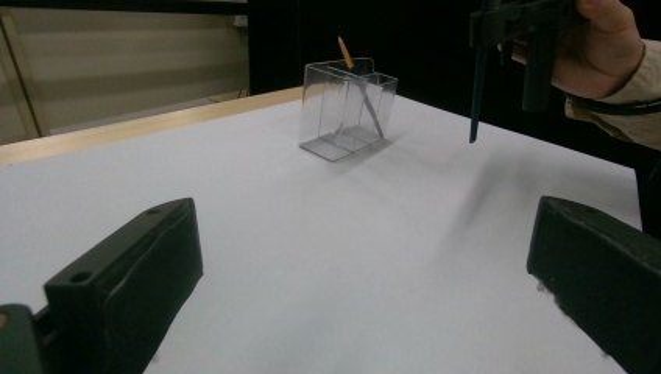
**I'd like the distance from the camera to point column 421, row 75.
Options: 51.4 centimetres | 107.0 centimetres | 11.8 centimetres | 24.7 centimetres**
107.0 centimetres

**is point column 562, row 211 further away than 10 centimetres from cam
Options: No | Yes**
No

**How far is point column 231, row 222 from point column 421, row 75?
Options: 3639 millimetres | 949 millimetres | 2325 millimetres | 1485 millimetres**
949 millimetres

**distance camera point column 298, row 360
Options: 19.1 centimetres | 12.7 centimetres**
19.1 centimetres

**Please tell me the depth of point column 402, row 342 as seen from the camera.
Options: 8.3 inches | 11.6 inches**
8.3 inches

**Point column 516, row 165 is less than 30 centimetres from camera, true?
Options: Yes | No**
No

